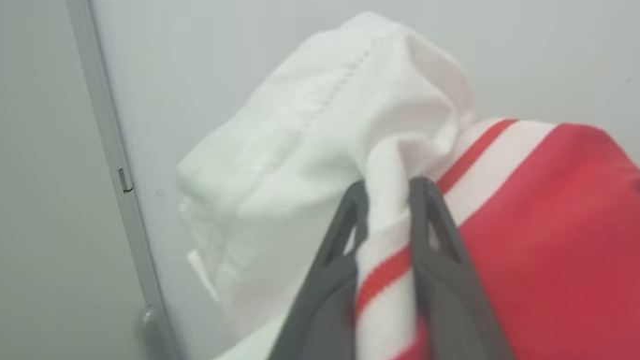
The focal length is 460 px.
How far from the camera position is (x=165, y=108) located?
26.25 inches

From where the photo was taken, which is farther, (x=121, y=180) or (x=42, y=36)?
(x=121, y=180)

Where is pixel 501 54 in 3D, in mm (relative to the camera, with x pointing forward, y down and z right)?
(440, -129, 184)

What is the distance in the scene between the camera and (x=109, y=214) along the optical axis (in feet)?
2.274

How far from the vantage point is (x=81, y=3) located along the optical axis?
62.5cm

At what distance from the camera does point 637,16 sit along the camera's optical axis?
0.372 meters

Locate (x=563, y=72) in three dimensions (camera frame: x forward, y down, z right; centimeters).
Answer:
(41.7, -10.8, 24.2)

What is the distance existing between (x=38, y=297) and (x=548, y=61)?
64.9 centimetres

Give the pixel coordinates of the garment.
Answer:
(594, 287)

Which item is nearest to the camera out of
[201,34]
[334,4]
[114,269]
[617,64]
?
[617,64]

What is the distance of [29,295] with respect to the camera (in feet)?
2.005

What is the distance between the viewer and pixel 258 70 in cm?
57.9

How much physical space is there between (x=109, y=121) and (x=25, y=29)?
5.76 inches

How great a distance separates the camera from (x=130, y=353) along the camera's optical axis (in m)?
0.751

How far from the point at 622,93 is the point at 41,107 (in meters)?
0.646

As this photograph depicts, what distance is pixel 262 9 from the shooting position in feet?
1.810

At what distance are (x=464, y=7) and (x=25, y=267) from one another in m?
0.582

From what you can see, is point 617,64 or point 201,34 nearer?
point 617,64
